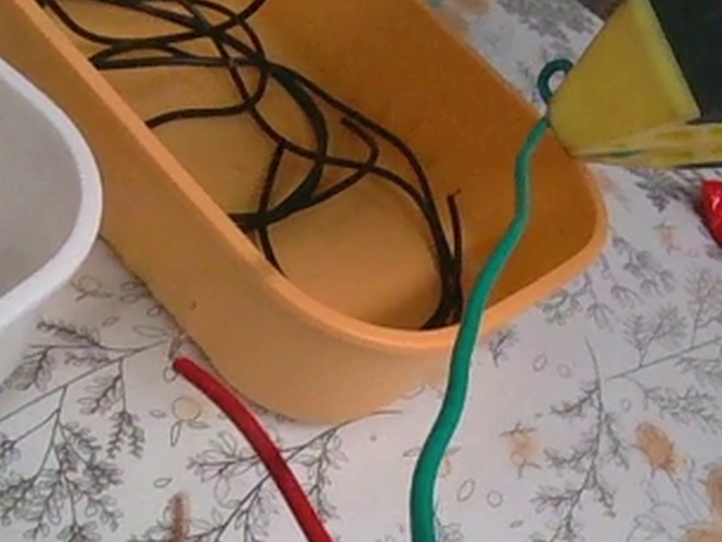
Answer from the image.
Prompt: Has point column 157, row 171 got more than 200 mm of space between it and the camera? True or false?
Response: true

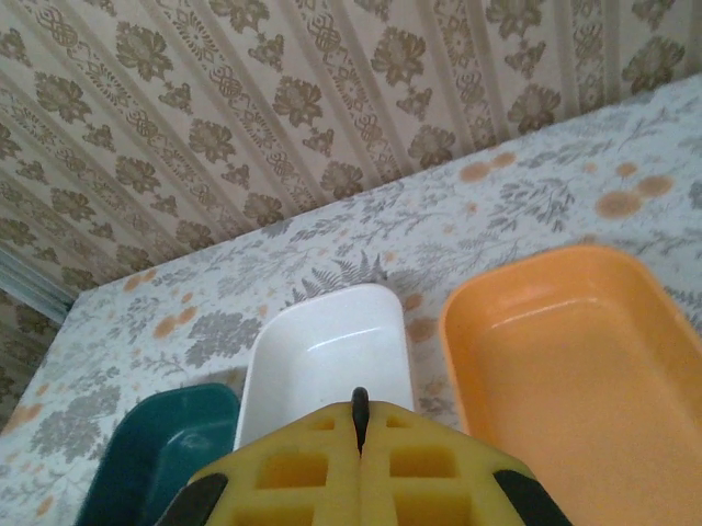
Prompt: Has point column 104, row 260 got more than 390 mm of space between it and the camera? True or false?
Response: true

